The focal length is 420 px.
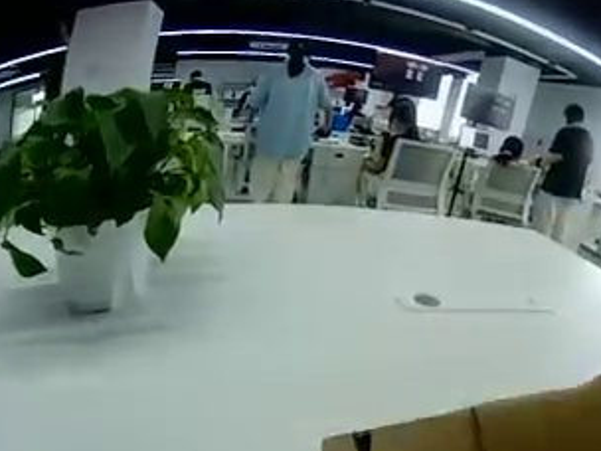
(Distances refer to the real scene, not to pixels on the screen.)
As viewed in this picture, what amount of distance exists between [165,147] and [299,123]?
2324mm

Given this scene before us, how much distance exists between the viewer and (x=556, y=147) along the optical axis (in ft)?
9.649

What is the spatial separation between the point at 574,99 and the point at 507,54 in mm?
1148

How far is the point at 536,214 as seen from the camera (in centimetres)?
315.7

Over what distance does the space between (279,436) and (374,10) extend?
5.697 m

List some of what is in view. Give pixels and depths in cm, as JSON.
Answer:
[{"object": "white counter", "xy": [85, 422], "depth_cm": 33.0}, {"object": "potted plant", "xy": [103, 184], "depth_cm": 44.1}]

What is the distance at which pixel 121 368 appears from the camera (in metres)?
0.410

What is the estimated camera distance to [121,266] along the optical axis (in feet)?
1.713

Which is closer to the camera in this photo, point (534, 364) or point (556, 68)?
point (534, 364)

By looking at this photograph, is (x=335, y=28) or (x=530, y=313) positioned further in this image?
(x=335, y=28)

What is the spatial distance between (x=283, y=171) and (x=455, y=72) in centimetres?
448.6

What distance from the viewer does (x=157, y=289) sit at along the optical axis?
1.964ft

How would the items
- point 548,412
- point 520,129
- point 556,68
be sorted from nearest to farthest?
point 548,412 → point 556,68 → point 520,129

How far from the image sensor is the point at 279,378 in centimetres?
40.4

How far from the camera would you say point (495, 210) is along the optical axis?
3.108 m

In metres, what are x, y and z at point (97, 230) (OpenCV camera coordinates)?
(-0.252, -0.014, 0.476)

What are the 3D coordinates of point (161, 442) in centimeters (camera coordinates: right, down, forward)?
(-13.2, 16.8, 31.2)

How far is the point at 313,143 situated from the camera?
308.5 cm
